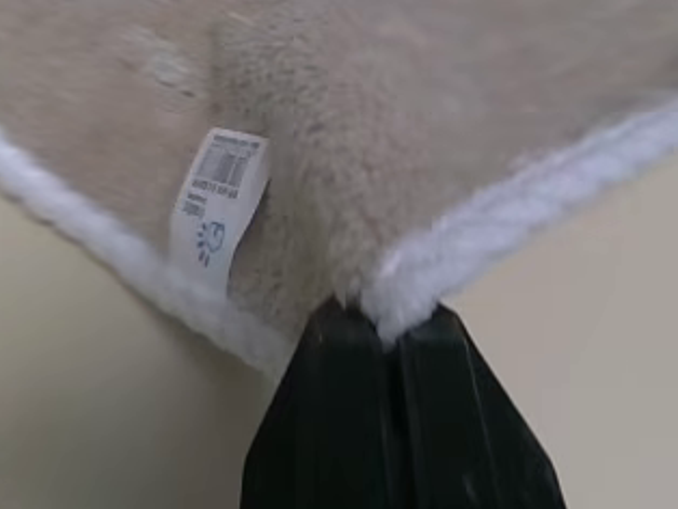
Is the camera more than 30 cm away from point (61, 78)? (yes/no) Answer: no
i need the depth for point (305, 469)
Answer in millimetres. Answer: 85 mm
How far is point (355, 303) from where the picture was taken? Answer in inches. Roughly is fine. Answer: 4 in
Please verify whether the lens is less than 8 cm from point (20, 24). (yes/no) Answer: no
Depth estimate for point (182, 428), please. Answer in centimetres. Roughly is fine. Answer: 20 cm
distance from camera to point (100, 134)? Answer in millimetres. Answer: 177 mm
